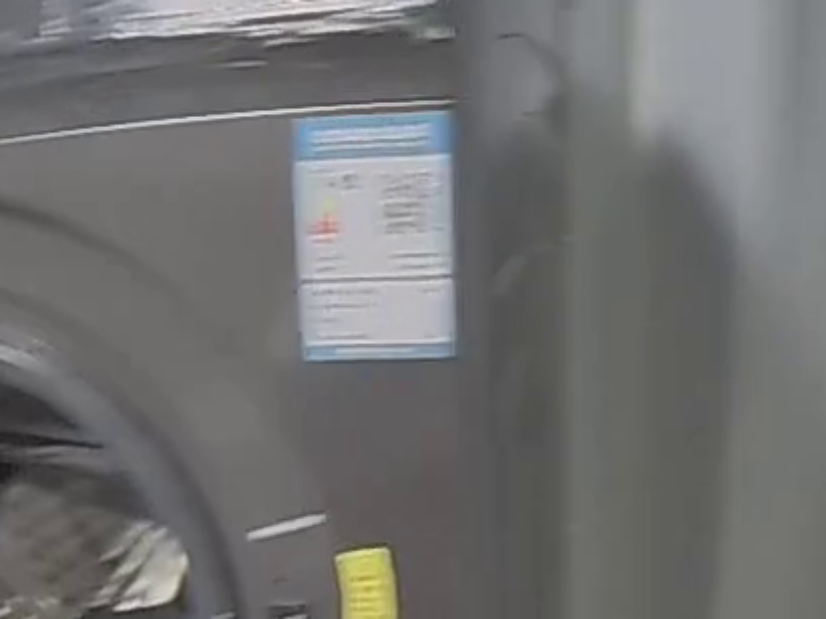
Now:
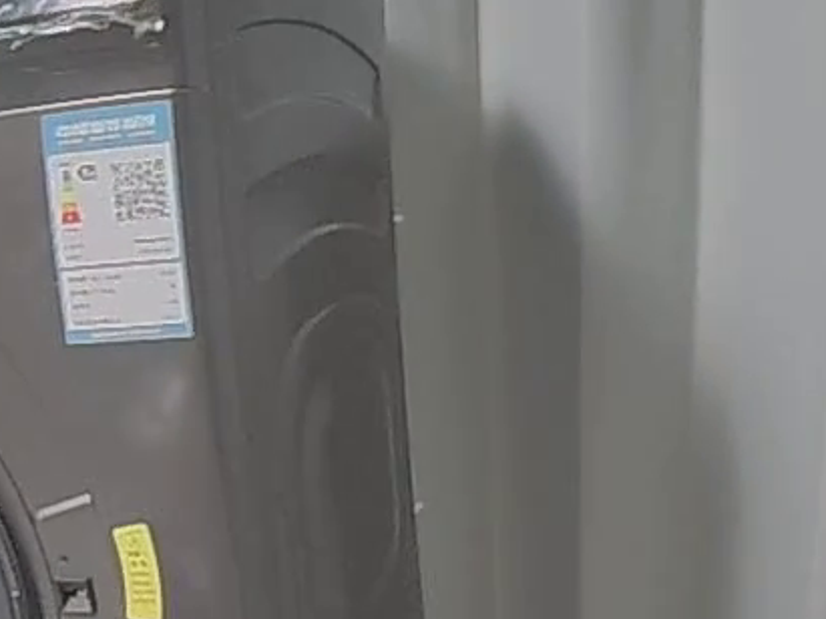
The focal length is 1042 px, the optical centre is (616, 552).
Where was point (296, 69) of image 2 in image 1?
[514, 83]
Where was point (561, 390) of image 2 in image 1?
[703, 414]
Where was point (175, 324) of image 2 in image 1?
[436, 343]
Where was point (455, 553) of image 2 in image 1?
[585, 573]
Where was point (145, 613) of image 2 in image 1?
out of view
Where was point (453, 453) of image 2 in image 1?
[588, 473]
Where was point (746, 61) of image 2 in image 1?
out of view
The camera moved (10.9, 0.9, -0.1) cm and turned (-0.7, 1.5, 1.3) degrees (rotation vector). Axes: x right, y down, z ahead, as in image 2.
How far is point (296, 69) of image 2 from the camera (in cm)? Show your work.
Match in image 1: (514, 83)
Lens distortion: too large to triangulate
Estimated depth ≈ 55.6 cm
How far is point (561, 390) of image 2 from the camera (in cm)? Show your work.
Match in image 1: (703, 414)
Lens distortion: small
Without the rotation = (703, 414) rotated by (0.7, -1.5, -1.3) degrees = (672, 400)
Parallax in x = 672 - 561 = 111 px
Pixels from centre = 672 - 616 = 56 px
Depth = (focal length * move right - pixels from centre * move ahead) / parallax = (1042 * 10.9 - 56 * (-0.1)) / 111 = (11357.8 - (-5.6)) / 111 = 11363.4 / 111 = 102.4 cm
